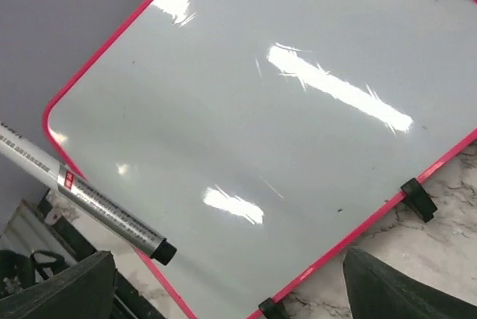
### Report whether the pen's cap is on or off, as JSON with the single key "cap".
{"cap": "on"}

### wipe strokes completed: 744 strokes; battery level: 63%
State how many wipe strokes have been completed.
744 strokes have been completed.

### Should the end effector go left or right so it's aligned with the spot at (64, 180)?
Left.

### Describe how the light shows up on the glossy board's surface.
Bright, streaky white reflections glare off several spots on the surface.

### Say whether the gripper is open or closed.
The gripper is open, with its two fingers spread apart.

